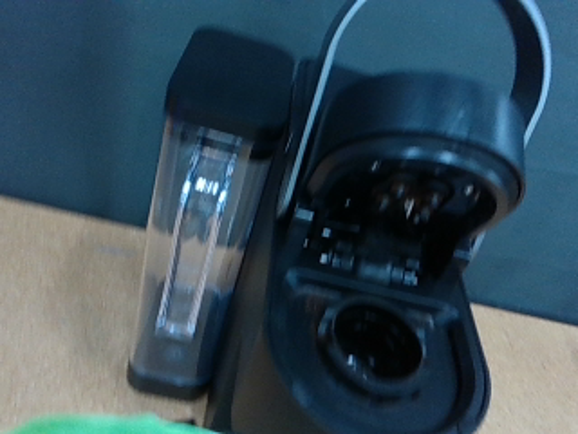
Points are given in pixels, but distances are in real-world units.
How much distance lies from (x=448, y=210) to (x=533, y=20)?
0.10 m

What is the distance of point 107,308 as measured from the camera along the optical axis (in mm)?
574

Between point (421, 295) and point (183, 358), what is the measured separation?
263mm

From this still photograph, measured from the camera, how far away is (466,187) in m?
0.27

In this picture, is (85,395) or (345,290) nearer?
(345,290)

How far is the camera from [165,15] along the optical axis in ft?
1.80

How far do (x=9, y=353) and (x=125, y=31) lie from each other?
0.33 m

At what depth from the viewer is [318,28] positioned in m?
0.55

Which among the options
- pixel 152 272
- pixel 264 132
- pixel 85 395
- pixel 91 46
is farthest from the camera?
pixel 91 46

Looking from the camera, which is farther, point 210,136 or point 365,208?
point 210,136

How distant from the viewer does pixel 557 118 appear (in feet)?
2.06

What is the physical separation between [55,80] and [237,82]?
0.31 metres

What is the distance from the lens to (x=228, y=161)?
347 millimetres

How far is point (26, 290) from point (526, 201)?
577 mm

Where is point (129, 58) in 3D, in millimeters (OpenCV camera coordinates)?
(-173, -161, 570)

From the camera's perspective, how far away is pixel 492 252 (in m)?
0.72

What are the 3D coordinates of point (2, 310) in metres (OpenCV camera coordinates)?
(-0.285, 0.090, 0.539)

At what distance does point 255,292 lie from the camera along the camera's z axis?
1.056 feet

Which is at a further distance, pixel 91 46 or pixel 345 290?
pixel 91 46

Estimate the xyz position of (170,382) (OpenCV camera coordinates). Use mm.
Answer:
(-115, 150, 503)

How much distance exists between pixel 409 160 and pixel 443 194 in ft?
0.13

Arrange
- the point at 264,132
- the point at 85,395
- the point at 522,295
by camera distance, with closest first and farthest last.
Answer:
the point at 264,132, the point at 85,395, the point at 522,295

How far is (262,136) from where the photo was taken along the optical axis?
1.123 feet
